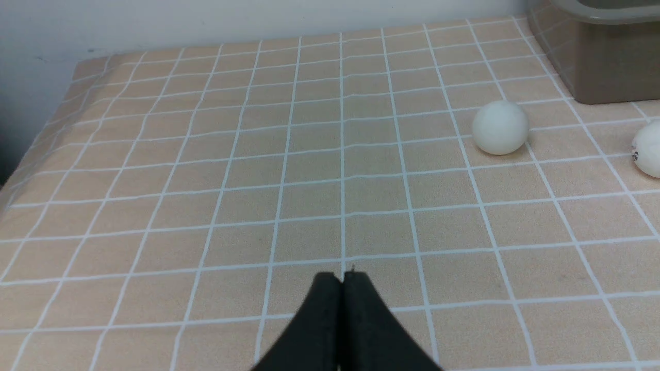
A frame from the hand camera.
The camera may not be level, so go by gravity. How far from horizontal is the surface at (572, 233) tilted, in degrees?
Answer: 0
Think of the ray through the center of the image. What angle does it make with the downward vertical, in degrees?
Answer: 48
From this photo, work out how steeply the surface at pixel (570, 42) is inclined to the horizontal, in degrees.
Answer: 78
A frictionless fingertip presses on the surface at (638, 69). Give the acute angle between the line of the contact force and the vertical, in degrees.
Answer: 77
